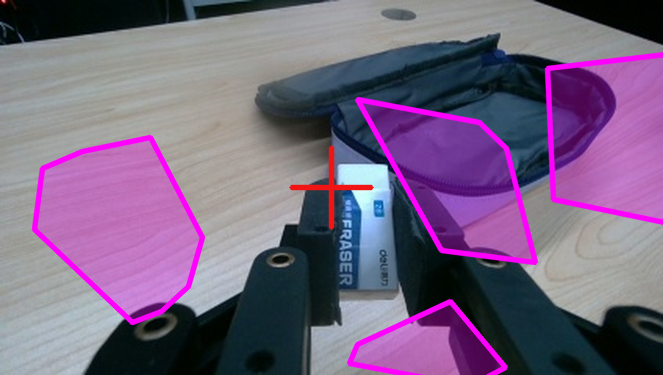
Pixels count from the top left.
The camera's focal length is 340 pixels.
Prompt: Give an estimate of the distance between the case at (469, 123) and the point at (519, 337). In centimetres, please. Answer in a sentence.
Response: I'd say 25 cm.

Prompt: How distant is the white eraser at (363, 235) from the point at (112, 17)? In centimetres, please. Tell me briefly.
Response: 165 cm

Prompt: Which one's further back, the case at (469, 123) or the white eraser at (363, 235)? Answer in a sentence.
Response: The case sits farther back.

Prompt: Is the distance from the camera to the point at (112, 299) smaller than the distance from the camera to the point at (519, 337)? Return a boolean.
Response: false

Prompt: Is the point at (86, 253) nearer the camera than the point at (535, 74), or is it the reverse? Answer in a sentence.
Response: The point at (86, 253) is in front.

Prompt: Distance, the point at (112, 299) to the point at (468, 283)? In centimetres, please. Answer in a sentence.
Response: My estimate is 17 cm.

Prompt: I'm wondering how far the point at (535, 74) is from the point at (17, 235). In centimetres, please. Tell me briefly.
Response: approx 40 cm

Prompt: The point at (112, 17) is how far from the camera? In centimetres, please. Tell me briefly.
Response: Roughly 133 cm.

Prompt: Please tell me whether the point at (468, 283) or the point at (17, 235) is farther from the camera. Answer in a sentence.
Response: The farther one is the point at (17, 235).

